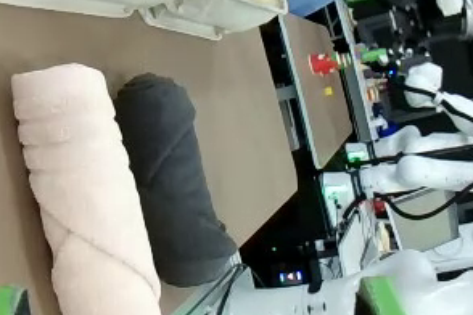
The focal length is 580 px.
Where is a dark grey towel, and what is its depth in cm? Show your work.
Position in the image: (192, 246)
Edge pixels: (147, 75), (202, 281)
Size in the image = √((202 - 147)² + (281 - 75)²) = 213 px
Actual size ≈ 20.5 cm
Distance from the camera = focal length × actual size / size in the image = 580 × 20.5 / 213 = 55.8 cm
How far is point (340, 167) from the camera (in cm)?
227.0
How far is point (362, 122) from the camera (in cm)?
278.9
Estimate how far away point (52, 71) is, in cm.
40.8
